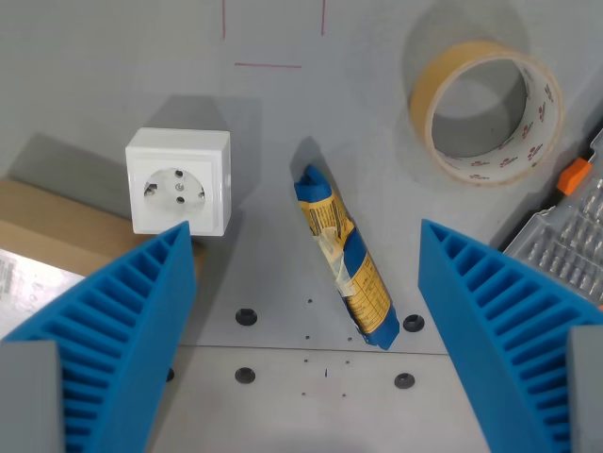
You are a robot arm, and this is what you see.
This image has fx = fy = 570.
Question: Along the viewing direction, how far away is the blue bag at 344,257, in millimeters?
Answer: Roughly 415 millimeters from the viewpoint.

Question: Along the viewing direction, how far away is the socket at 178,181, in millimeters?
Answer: Roughly 387 millimeters from the viewpoint.

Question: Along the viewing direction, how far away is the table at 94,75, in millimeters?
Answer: Roughly 385 millimeters from the viewpoint.

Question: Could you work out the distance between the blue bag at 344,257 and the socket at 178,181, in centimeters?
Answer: That's roughly 13 centimeters.

